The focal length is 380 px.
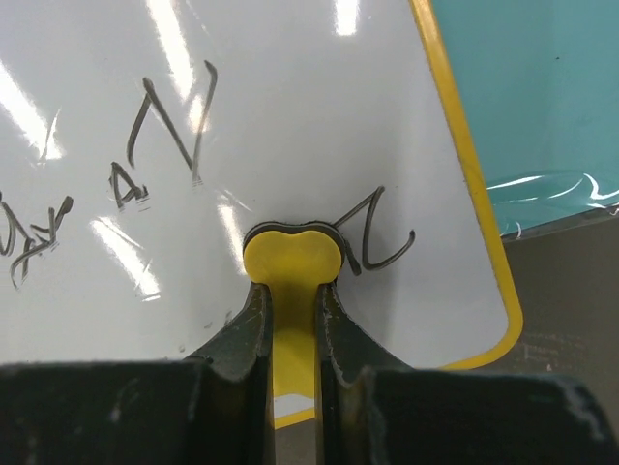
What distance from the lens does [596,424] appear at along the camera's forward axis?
34mm

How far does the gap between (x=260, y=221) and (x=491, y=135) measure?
136 mm

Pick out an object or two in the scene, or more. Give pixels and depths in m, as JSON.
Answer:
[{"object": "flat yellow eraser", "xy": [291, 254], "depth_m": 0.129}]

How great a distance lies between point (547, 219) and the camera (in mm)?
188

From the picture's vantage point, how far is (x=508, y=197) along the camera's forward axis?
0.194 meters

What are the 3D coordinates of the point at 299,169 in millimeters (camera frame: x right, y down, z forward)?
(-4, -24, 138)

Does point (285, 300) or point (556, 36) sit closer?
point (285, 300)

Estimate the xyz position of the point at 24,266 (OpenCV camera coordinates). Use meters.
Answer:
(-0.121, 0.013, 0.159)

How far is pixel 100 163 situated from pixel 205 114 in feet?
0.153

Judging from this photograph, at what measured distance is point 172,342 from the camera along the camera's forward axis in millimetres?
168

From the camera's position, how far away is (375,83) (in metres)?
0.132

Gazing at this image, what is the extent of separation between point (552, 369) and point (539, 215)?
75 millimetres

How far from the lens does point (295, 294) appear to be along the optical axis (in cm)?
13.2

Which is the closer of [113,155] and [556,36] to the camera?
[113,155]

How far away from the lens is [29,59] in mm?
134

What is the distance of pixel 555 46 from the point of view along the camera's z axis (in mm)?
194

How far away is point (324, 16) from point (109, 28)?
75mm

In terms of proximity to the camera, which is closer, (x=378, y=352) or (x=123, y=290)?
(x=378, y=352)
